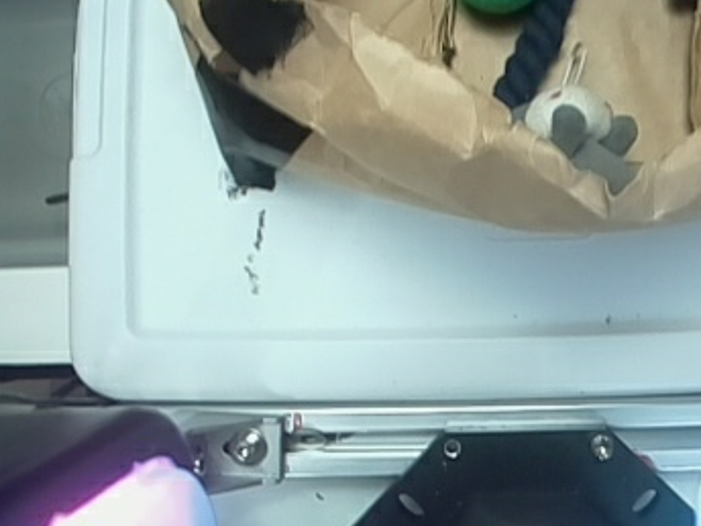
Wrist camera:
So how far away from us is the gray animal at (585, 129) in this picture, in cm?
Looks like 22 cm.
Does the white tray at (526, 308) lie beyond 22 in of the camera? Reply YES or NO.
NO
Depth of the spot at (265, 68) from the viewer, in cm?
Roughly 18 cm.
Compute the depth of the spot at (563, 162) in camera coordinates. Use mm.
It's about 163 mm away.
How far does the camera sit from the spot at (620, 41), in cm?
Roughly 27 cm from the viewpoint.
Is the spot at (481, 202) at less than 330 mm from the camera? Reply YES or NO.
YES
